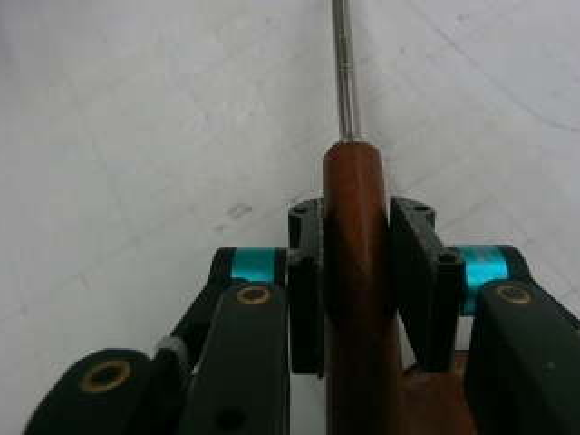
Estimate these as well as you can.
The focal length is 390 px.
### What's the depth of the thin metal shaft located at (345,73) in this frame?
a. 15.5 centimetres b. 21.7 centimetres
a.

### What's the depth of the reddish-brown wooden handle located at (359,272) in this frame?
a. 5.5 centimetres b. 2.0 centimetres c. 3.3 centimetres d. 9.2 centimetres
d.

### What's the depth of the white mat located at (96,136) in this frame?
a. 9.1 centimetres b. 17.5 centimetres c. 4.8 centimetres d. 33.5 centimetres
b.

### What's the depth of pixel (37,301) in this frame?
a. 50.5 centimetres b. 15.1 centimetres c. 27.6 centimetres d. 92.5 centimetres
b.

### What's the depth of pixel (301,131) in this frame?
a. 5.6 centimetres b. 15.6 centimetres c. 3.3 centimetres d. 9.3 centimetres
b.

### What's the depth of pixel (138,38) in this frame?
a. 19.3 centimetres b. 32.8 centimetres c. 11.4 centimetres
a.

